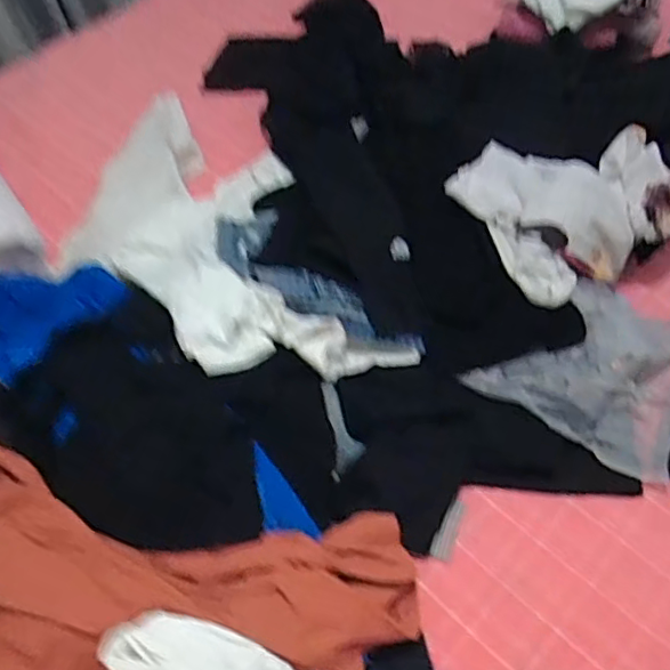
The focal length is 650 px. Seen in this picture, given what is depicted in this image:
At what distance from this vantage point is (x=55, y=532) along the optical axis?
79.5 cm

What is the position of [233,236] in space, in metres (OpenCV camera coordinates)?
(-0.177, -0.172, 1.146)

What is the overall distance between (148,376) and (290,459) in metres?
0.21

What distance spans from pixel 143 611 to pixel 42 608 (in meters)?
0.11

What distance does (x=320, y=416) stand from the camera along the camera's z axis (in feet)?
2.91

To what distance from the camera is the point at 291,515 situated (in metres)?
0.80

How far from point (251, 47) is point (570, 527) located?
4.259ft

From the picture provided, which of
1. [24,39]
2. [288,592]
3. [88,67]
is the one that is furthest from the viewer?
[24,39]

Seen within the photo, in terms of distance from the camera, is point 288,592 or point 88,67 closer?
point 288,592

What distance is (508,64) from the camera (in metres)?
1.18

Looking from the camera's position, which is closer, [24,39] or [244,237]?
[244,237]

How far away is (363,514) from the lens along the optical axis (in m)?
0.81

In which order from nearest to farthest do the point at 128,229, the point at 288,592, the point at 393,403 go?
1. the point at 288,592
2. the point at 393,403
3. the point at 128,229

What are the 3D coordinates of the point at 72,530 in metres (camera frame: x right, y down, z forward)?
(-0.315, 0.235, 0.797)

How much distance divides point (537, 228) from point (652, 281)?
28.3cm

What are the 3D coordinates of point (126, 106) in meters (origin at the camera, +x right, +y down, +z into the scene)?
(-0.475, -0.521, 1.507)

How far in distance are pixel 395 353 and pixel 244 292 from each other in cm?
24.3

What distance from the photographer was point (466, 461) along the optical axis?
3.001ft

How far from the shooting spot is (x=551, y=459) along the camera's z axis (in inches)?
35.56

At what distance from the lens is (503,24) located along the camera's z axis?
4.974 ft

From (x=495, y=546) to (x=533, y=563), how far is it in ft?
0.18

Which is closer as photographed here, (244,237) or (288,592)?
(288,592)

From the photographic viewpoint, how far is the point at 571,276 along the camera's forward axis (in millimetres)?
950
